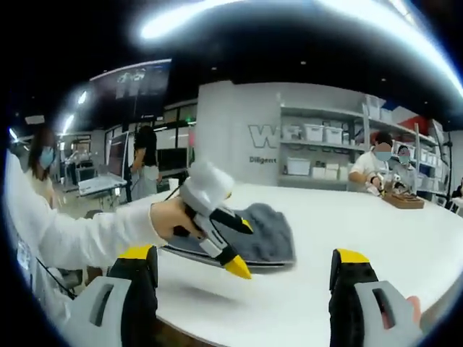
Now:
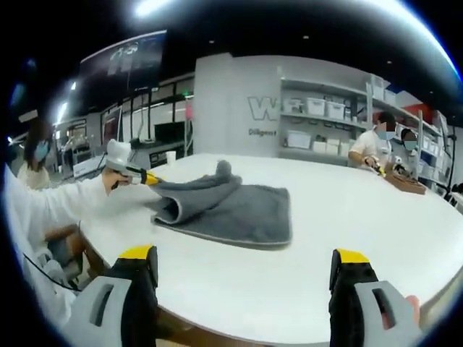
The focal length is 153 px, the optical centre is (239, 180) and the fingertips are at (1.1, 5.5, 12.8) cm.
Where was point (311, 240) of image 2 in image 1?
[312, 260]
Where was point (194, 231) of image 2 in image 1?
[198, 254]
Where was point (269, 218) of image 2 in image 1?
[272, 239]
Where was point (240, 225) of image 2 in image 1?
[244, 246]
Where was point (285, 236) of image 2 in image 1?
[288, 257]
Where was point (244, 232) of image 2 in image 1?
[248, 252]
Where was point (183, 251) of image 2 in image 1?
[188, 272]
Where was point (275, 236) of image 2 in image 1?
[278, 255]
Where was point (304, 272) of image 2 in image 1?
[306, 289]
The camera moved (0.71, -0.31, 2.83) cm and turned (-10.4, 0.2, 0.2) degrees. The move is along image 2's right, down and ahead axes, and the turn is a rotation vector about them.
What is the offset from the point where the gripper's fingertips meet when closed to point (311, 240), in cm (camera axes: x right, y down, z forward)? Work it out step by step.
Match in image 1: (312, 260)
Lens distortion: too large to triangulate
Depth by eye ≈ 30.4 cm
Right of the camera ≈ 16.4 cm
Down from the camera ≈ 13.8 cm
From the fingertips = (right, down, depth) - fingertips = (16.4, 13.8, 30.4) - (1.1, 5.5, 12.8) = (15.3, 8.3, 17.6) cm
Between the fingers? no
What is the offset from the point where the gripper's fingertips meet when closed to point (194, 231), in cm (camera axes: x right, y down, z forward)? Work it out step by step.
Match in image 1: (198, 254)
Lens distortion: too large to triangulate
Depth by eye ≈ 32.2 cm
Right of the camera ≈ -10.3 cm
Down from the camera ≈ 11.7 cm
From the fingertips = (right, down, depth) - fingertips = (-10.3, 11.7, 32.2) - (1.1, 5.5, 12.8) = (-11.4, 6.2, 19.4) cm
Between the fingers? no
